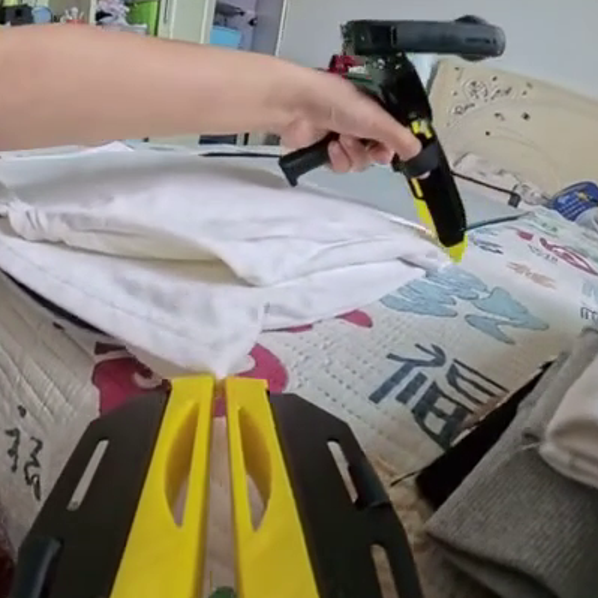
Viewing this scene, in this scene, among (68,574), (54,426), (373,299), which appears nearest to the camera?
(68,574)

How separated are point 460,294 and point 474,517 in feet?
1.046

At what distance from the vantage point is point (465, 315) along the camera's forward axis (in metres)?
0.387

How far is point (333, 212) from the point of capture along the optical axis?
1.420 feet

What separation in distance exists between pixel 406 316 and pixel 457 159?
2132mm

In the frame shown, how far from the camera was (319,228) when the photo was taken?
1.269 ft

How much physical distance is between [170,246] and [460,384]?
0.216 meters

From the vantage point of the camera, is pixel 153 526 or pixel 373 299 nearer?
pixel 153 526

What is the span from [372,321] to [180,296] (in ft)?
0.491

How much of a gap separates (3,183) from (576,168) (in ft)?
8.596

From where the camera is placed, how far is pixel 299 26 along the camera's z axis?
3.036 meters

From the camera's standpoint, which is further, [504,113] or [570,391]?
[504,113]

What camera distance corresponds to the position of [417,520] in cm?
17.0

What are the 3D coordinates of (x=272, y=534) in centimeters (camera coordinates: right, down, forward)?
(-0.4, 4.2, 6.8)

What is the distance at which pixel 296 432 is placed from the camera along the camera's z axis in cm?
9.6

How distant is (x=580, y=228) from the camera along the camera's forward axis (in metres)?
1.775

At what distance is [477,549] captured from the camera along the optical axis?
13.2 cm

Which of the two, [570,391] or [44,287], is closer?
[570,391]

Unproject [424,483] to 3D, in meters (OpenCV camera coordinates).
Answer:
(0.063, 0.084, 0.187)

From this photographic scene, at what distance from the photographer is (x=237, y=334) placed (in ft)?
0.779

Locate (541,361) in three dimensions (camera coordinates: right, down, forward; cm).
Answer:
(21.1, 4.4, 33.9)

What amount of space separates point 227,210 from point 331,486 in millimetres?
346

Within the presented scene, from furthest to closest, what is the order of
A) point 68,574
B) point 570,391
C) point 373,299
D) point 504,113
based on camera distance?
point 504,113
point 373,299
point 570,391
point 68,574
